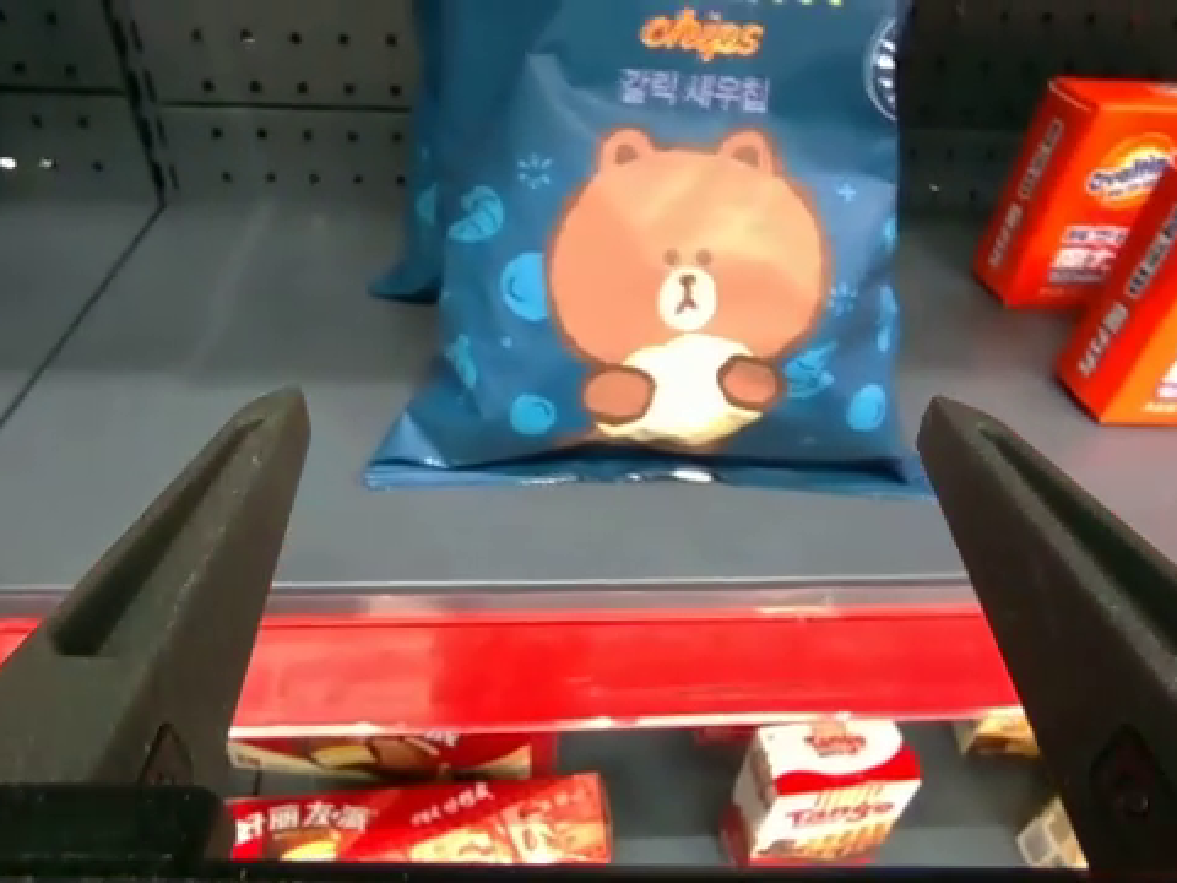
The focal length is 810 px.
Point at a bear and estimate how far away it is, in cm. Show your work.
Position in the image: (690, 261)
Opposite edges: (685, 450), (691, 151)
Span in pixels = √((691 − 685)² + (450 − 151)²) = 299 px
Physical span ≈ 9.2 cm
Depth = focal length × physical span / span in pixels = 810 × 9.2 / 299 = 24.9 cm
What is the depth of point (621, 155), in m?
0.23
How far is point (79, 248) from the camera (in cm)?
39.0
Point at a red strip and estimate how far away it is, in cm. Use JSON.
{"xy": [597, 665], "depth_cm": 24.8}
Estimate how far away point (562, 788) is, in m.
0.49
